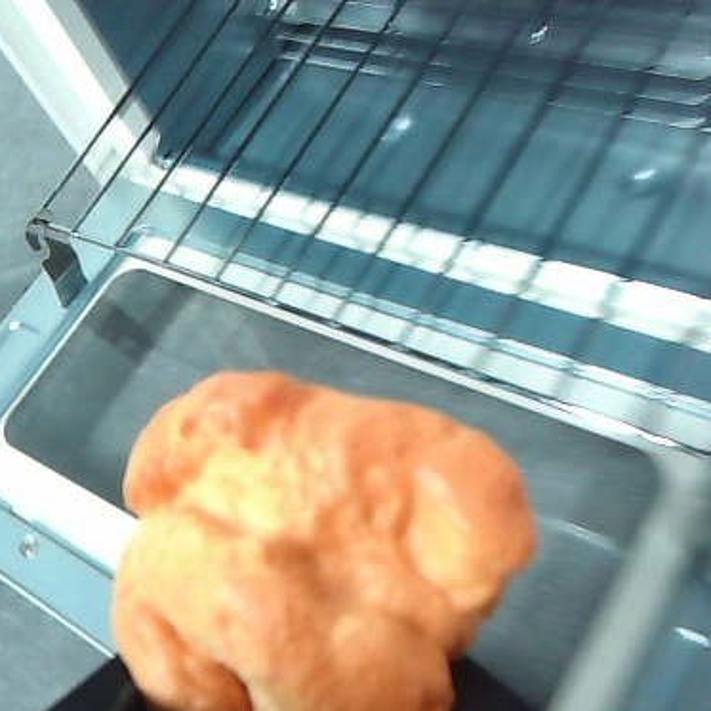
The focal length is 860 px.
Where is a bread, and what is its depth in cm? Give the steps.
Position in the image: (330, 538)
Edges: (119, 643), (467, 643)
Apparent span = 467 - 119 = 348 px
True span ~ 4.0 cm
Distance from the camera = focal length * true span / apparent span = 860 * 4.0 / 348 = 9.9 cm
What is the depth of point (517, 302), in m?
0.291
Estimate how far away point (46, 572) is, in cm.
29.3
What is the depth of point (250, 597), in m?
0.089
